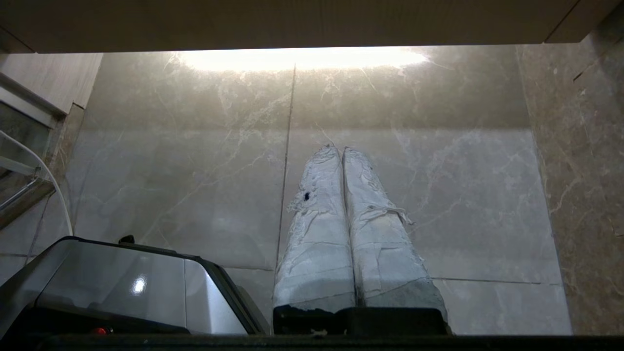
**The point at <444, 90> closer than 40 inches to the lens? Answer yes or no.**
Yes.

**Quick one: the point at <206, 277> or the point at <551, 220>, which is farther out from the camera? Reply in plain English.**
The farther one is the point at <551, 220>.

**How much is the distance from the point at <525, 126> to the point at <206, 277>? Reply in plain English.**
My estimate is 28.9 inches.

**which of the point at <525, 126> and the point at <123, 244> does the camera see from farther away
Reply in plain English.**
That's the point at <525, 126>.

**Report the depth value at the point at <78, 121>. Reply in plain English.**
The depth is 32.6 inches.

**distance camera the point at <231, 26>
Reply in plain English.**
Depth: 21.9 inches.

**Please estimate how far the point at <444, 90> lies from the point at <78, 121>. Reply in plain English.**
Around 37.0 inches, point to point.

